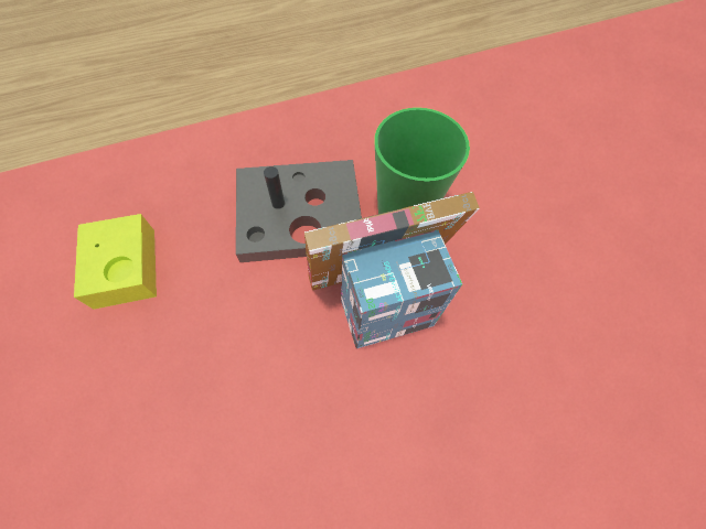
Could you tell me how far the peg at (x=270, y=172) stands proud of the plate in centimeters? 5.2 centimetres
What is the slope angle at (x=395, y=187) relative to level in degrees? 83 degrees
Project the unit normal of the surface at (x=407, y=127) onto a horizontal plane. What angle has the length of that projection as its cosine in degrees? 7 degrees
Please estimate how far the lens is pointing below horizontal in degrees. 64 degrees
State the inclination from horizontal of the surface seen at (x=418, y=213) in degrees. 11 degrees
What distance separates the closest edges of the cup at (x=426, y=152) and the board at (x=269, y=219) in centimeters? 1.9 centimetres
